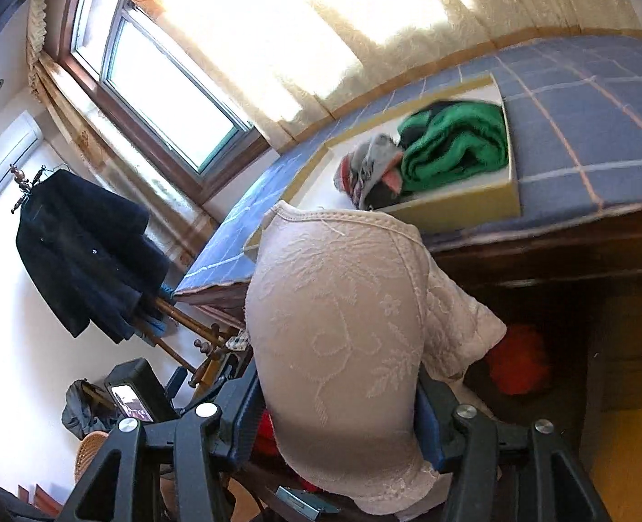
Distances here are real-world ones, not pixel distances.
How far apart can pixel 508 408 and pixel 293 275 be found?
0.794 ft

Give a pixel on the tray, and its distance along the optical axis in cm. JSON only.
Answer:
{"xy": [472, 206], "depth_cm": 15.5}

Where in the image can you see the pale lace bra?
(331, 333)

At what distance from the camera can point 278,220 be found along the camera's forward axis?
105mm

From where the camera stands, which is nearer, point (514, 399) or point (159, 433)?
point (159, 433)

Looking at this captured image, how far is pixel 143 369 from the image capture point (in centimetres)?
21.5

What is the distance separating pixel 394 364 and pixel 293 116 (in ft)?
2.844

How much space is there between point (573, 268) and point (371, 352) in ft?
0.555

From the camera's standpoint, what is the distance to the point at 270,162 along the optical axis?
1029mm

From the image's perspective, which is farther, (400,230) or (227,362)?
(227,362)

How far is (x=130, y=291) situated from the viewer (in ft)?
3.474

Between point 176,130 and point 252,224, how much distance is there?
112.0cm

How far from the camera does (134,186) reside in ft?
4.265

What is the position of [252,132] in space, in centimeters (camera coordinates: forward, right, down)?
(99.0, -26.8, -50.4)

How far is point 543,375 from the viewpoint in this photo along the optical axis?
171mm

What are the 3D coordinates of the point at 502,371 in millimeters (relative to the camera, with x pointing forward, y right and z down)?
(198, 163, 96)

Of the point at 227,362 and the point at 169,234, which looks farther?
the point at 169,234

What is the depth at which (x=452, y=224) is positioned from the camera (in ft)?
0.568

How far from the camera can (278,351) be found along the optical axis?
84mm
